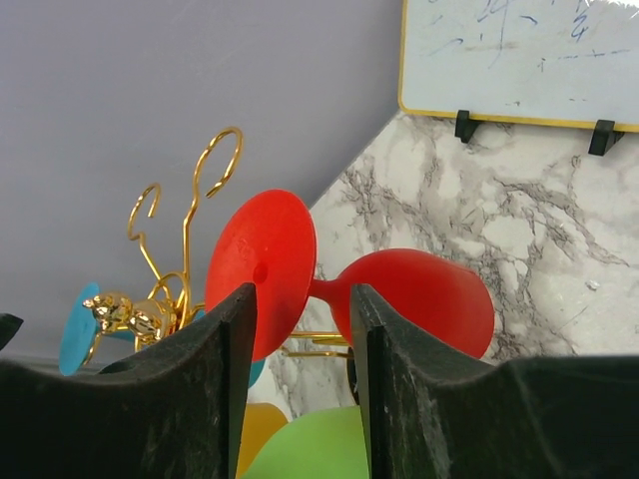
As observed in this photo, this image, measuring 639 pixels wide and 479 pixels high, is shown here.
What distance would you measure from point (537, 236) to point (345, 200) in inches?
11.04

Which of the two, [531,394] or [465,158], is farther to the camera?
[465,158]

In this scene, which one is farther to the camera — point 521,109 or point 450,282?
point 521,109

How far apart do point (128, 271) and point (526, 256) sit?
602 mm

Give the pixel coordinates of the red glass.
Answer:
[419, 297]

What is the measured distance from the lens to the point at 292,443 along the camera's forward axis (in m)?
0.228

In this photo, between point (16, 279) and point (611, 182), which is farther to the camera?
point (16, 279)

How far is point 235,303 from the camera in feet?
0.388

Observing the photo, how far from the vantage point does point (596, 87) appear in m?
0.350

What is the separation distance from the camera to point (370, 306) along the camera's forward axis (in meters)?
0.115

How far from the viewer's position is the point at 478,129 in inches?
18.69

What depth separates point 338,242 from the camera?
0.579m

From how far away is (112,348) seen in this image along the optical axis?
31.07 inches

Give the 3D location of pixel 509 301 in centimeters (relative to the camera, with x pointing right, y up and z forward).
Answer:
(18.7, -6.0, 38.8)

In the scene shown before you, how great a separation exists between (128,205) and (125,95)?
0.553 ft

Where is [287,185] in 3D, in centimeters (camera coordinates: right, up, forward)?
(-5.7, 9.3, 64.9)

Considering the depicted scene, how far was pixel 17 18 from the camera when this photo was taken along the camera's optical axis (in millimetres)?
398

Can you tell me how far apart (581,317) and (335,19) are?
43.9 centimetres
